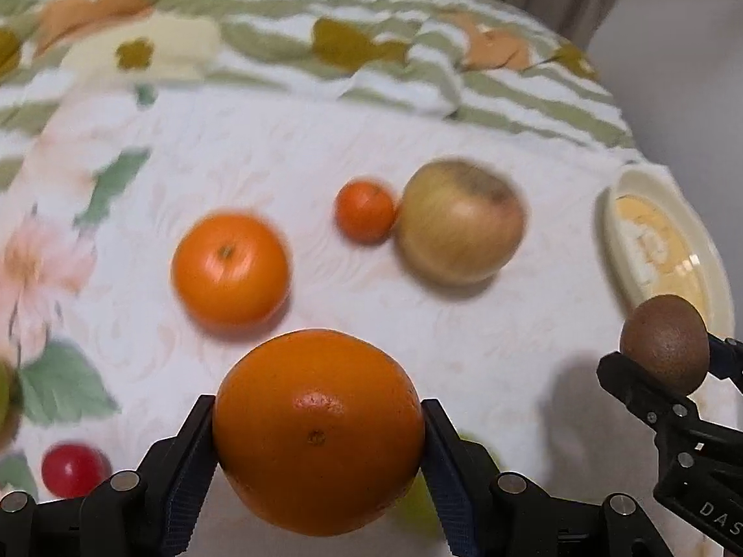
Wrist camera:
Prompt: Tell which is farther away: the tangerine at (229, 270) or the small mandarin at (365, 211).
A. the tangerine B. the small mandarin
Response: B

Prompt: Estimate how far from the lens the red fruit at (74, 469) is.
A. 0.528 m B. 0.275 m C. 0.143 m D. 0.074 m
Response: C

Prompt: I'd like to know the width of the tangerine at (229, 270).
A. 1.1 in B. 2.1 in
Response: B

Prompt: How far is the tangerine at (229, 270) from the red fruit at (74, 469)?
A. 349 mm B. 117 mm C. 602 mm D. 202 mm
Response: B

